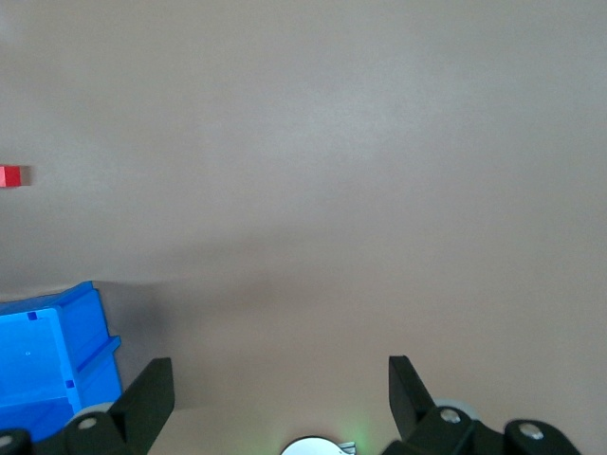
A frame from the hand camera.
Prompt: Could you tell me how far apart the spot at pixel column 341, row 292 and the spot at pixel column 514, row 323 really are? (Unit: meters) No need to be exact.
Response: 0.35m

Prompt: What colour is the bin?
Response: The bin is blue.

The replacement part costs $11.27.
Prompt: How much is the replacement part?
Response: $11.27

Prompt: In this picture, how far from the camera is the spot at pixel column 35, row 277? (Unit: meters) No need to be exact.
Response: 0.69m

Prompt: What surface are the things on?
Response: They are on a plain, smooth greyish-beige surface.

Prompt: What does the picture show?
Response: A view past black gripper fingers shows a plain surface with a blue plastic bin at the lower left, a small red cube at the left edge and a round white object at the bottom.

Prompt: Checking: how far is the red cube at column 10, row 176 from my camera right now? (Unit: meters) No need to be exact.
Response: 0.63m

